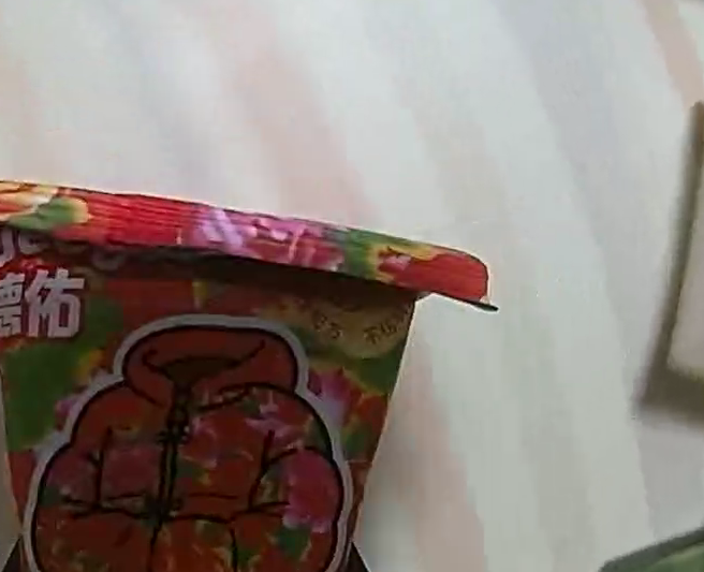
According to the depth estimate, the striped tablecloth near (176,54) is eleven centimetres from the camera.
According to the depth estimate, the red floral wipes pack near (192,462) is eight centimetres from the camera.
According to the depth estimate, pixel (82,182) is eleven centimetres from the camera.
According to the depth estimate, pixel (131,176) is eleven centimetres from the camera.
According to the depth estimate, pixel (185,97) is eleven centimetres from the camera.
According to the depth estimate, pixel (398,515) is twelve centimetres from the camera.
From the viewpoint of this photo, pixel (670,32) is thirteen centimetres away.
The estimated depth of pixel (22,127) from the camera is ten centimetres.
